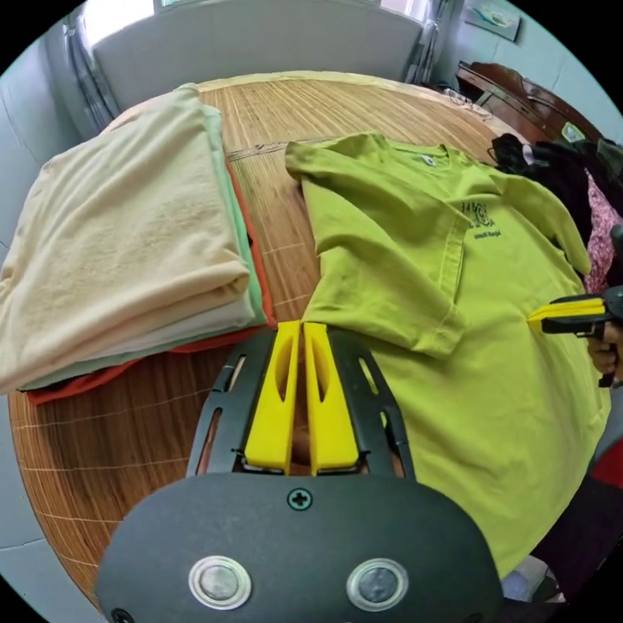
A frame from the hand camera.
At what distance from the camera does the surface at x=397, y=371 appear (meters)? Roughly is fine. Leave out the unit.
Answer: 0.18
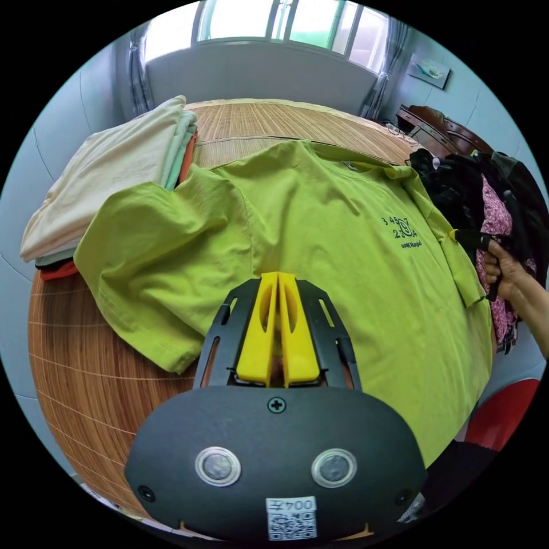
At what distance from the camera does the surface at x=387, y=342 appear (meters)? Roughly is fine. Leave out the unit.
Answer: 0.15
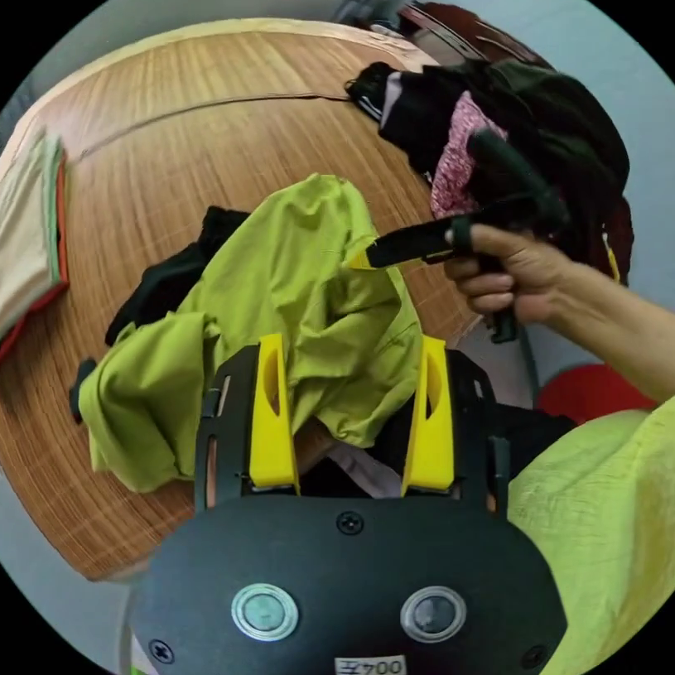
At what distance from the camera does the surface at x=431, y=301 appear (meters)? Roughly is fine. Leave out the unit.
Answer: 0.48
